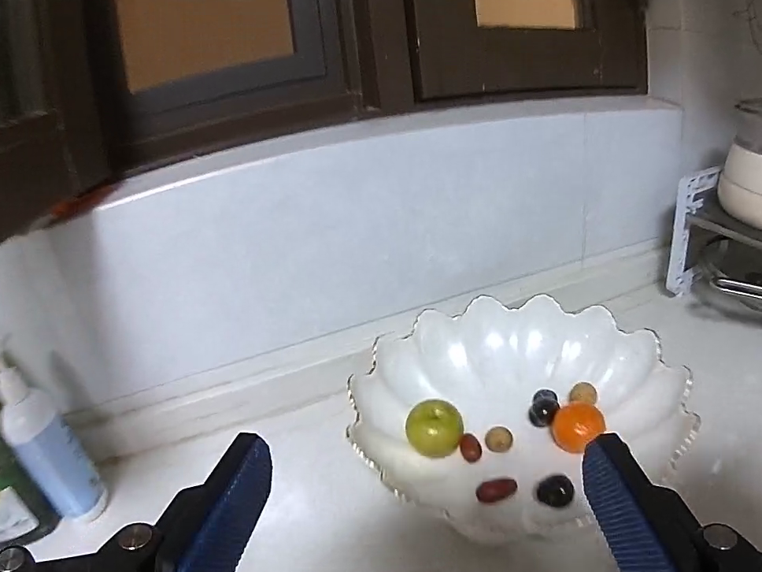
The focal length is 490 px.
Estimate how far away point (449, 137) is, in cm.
44.1
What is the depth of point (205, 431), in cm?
44.9
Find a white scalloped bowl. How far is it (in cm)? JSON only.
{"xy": [486, 360], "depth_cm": 48.1}
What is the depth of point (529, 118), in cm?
46.5
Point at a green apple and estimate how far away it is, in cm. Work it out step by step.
Position in the image: (434, 424)
Edges: (405, 428), (463, 428)
Size in the image = 463 - 405 = 58 px
Physical size ≈ 4.6 cm
Depth = focal length * physical size / size in the image = 490 * 4.6 / 58 = 38.9 cm
